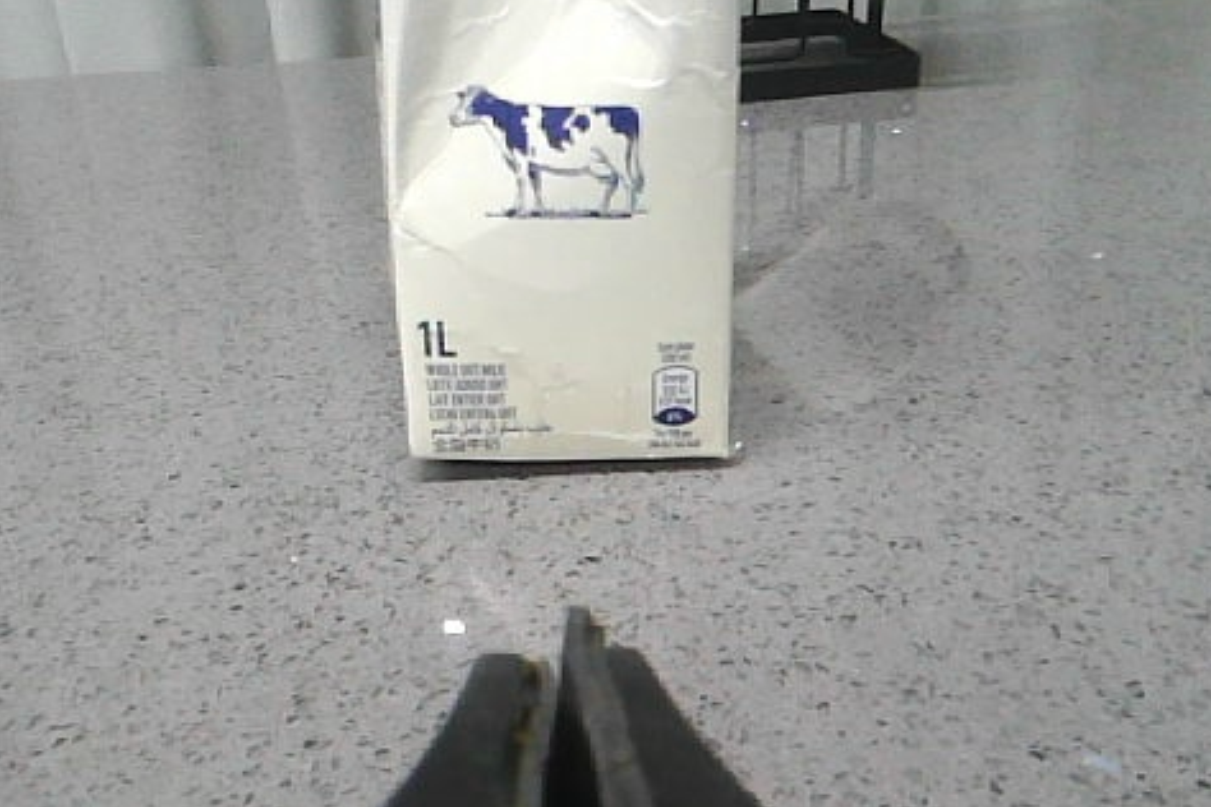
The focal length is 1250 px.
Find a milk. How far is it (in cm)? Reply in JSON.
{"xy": [558, 26], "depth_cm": 24.5}
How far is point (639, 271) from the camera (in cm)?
26.6
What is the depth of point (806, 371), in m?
0.332
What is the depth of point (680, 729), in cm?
10.1
